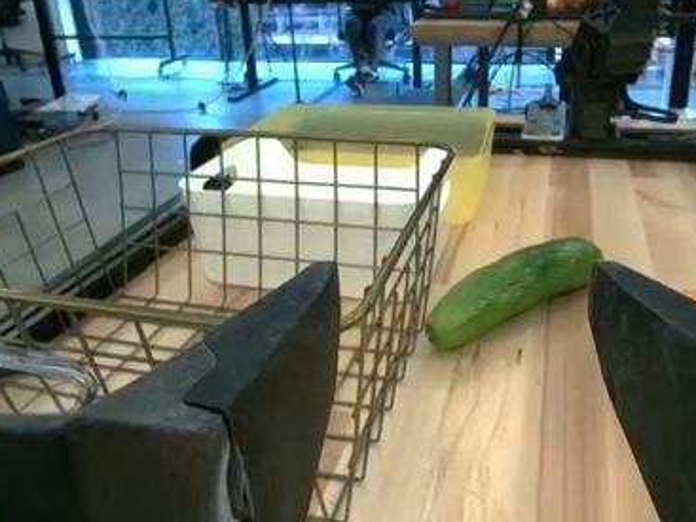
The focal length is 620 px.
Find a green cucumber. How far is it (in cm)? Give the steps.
Location: (539, 272)
Edge pixels: (497, 260), (523, 313)
Size in pixels = √((523 - 497)² + (313 - 260)²) = 59 px
Actual size ≈ 4.0 cm
Depth = focal length × actual size / size in pixels = 620 × 4.0 / 59 = 42.0 cm
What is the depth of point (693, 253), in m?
0.501
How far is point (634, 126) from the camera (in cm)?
75.8
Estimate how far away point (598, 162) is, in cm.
71.0
